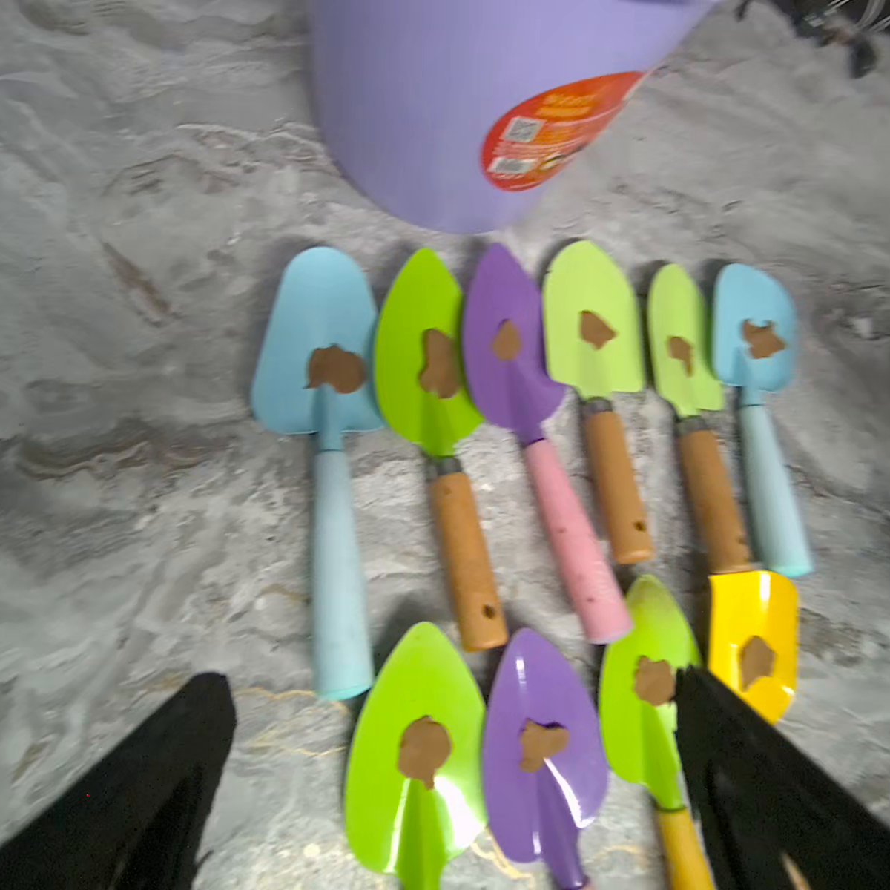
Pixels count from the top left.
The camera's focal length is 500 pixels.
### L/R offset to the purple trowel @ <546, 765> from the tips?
right by 4.5 cm

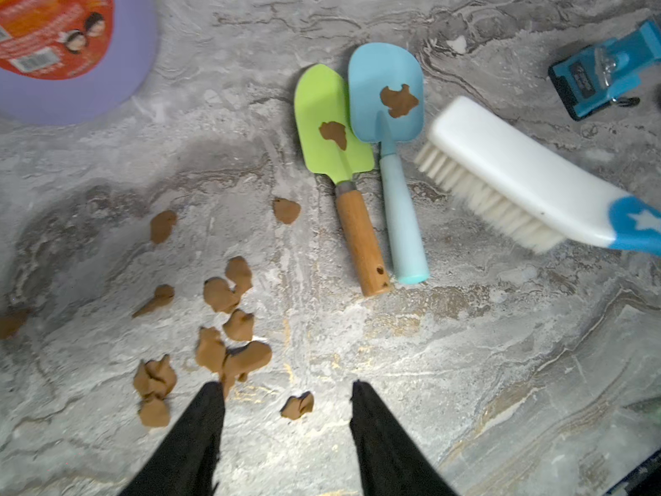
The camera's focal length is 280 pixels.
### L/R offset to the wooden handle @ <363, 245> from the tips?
right by 5.6 cm

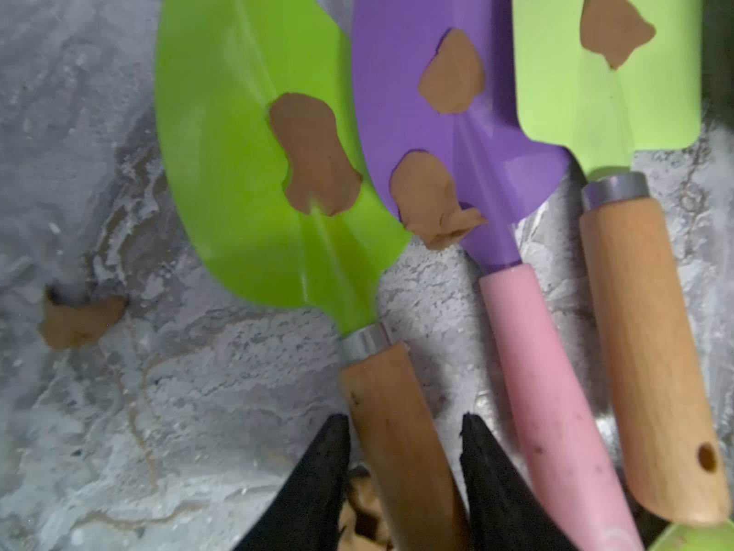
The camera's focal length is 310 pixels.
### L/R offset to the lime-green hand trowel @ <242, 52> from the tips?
left by 5.0 cm

